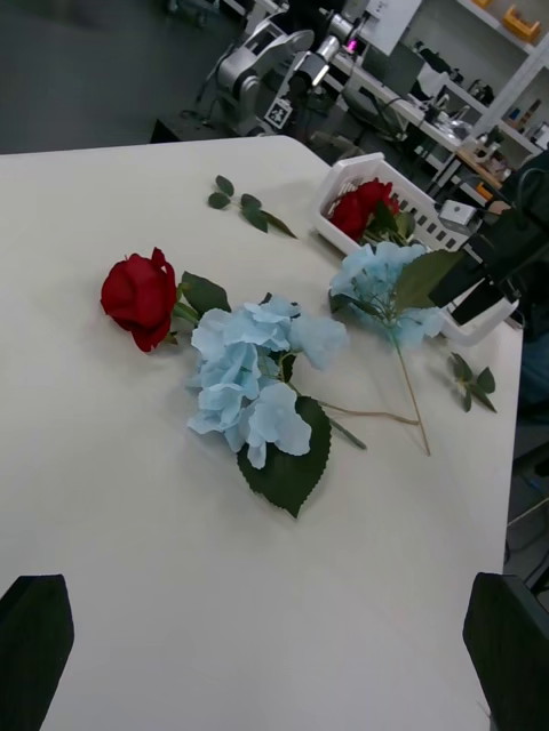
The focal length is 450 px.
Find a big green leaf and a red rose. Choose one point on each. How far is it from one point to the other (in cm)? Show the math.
Big green leaf: at (416, 282), depth ≈ 58.8 cm
Red rose: at (143, 298), depth ≈ 39.9 cm
Offset in the image plane ≈ 30.8 cm
Depth offset = 58.8 − 39.9 = 18.9 cm
Total distance = √(offset in the image plane² + depth offset²) = √(30.8² + 18.9²) = 36.1 cm
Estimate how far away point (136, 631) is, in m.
0.278
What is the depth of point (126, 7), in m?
3.809
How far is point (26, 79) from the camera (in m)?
2.285
